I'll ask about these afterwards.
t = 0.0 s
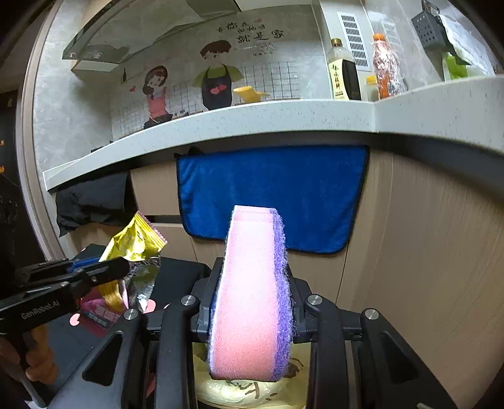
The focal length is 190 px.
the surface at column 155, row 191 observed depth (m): 0.431
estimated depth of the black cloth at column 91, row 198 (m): 0.449
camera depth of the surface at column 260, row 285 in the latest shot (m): 0.076
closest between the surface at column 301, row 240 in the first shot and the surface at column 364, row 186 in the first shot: surface at column 364, row 186 in the first shot
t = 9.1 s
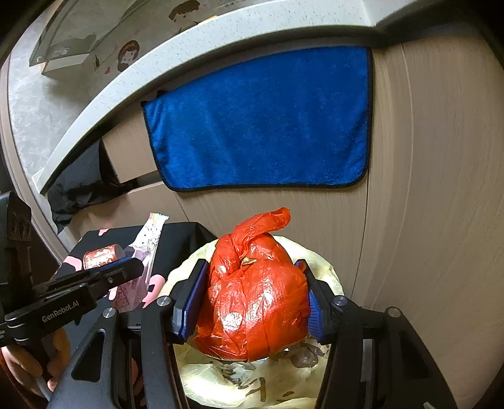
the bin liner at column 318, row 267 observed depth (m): 0.210
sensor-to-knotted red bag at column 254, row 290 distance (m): 0.088
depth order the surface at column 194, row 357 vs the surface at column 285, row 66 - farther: surface at column 285, row 66
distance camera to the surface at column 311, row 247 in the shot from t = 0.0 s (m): 0.386
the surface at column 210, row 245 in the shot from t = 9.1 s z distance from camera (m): 0.288
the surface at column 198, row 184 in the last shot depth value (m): 0.343
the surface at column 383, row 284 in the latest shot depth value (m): 0.326
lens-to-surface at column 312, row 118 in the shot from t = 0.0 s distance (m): 0.275
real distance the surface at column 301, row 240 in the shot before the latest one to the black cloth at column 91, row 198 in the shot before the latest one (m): 0.604
